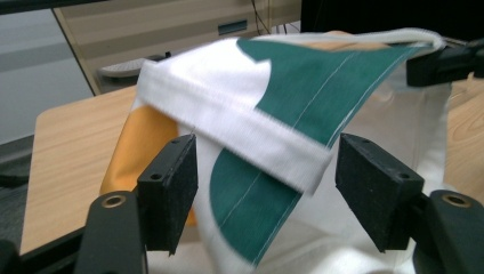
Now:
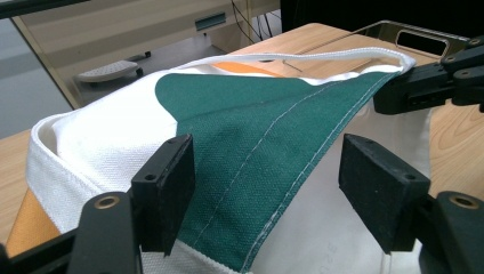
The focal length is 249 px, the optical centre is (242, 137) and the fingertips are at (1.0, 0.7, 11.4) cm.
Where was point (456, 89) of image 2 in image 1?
[477, 65]
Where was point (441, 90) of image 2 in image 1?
[465, 66]
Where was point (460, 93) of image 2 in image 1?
[480, 67]
